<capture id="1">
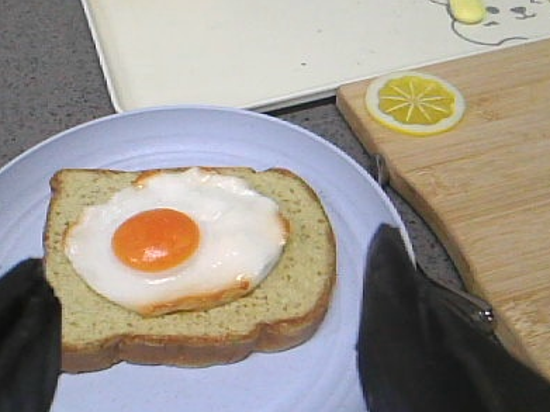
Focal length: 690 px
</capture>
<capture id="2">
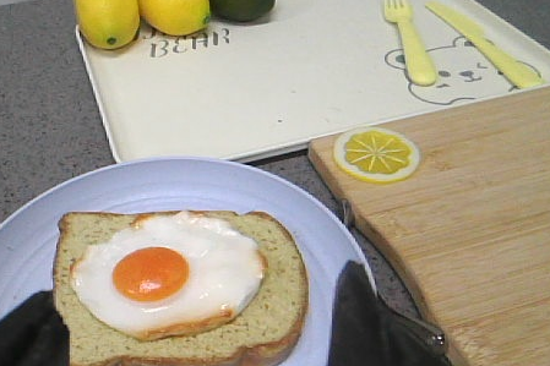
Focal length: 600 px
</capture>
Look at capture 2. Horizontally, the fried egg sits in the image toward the left.
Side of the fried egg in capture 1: left.
